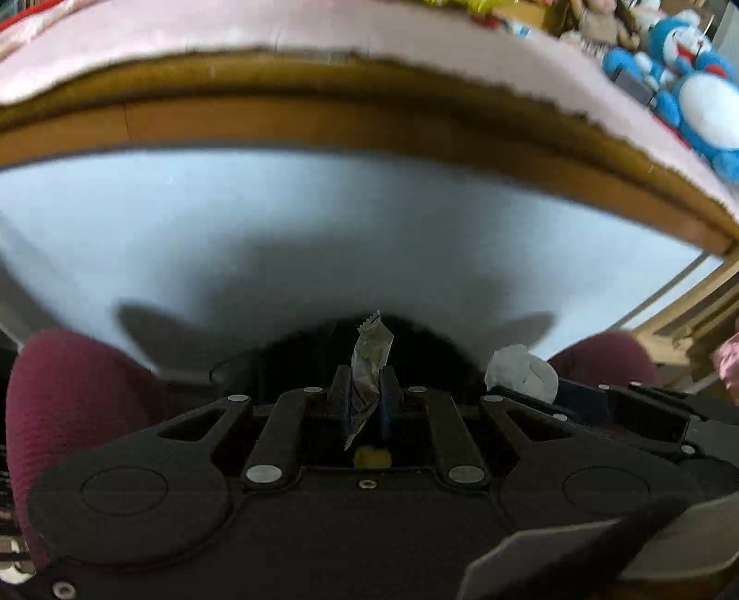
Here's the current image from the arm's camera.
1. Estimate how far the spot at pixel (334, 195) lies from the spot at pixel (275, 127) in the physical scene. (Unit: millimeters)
86 mm
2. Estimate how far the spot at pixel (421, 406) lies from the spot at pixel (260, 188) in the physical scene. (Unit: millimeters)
215 mm
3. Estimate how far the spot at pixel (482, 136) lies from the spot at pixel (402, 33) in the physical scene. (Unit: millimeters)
82 mm
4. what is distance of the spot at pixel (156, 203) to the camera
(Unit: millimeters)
243 mm
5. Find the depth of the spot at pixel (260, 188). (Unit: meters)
0.25 m
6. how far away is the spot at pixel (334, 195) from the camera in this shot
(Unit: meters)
0.26 m
